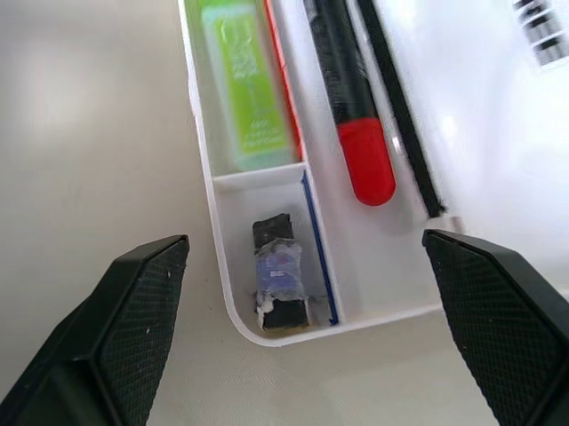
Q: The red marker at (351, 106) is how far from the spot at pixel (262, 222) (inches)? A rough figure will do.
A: 2 inches
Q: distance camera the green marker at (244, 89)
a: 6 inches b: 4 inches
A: a
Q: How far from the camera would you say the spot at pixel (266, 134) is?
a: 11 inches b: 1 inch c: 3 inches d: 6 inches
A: d
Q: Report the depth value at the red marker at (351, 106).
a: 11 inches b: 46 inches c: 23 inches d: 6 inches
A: d
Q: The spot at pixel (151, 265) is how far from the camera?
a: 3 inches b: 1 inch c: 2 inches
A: a
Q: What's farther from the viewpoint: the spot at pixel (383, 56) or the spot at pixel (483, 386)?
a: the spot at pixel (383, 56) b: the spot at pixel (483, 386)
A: a
